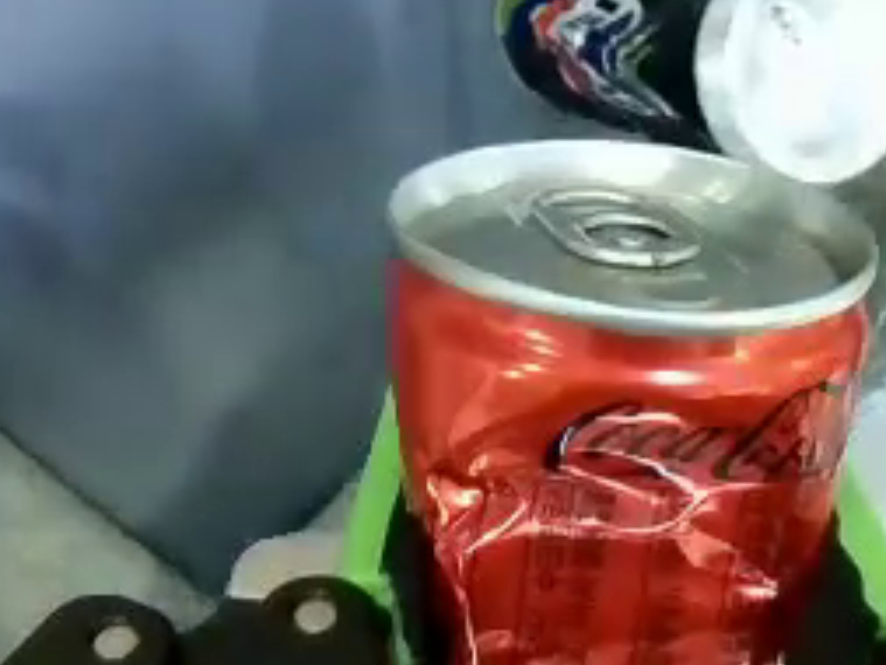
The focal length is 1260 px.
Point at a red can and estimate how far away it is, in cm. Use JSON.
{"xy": [632, 330], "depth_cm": 11.2}
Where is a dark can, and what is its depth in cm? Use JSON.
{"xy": [758, 40], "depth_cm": 26.1}
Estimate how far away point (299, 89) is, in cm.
32.5
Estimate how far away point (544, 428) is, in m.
0.115
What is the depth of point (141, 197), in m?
0.310
